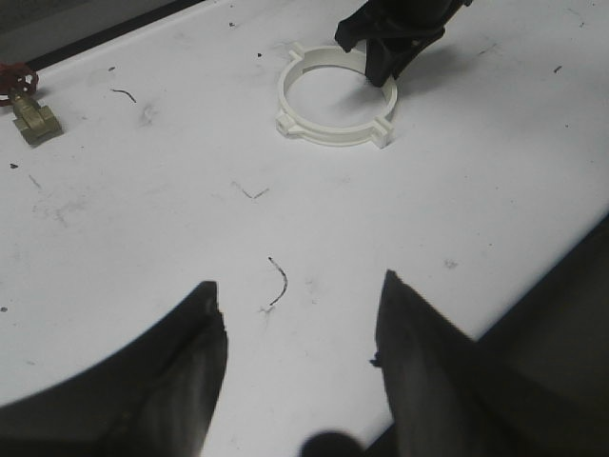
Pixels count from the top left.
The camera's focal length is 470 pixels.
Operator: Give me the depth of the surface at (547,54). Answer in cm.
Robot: The depth is 53.7 cm.
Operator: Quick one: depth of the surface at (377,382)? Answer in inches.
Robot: Roughly 13.1 in.
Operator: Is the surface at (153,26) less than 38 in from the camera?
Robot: yes
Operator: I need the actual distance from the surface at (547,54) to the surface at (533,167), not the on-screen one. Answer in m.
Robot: I'd say 0.175 m.
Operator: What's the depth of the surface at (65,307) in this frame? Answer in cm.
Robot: I'd estimate 36.1 cm.
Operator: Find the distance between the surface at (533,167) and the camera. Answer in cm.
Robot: Depth: 44.5 cm.
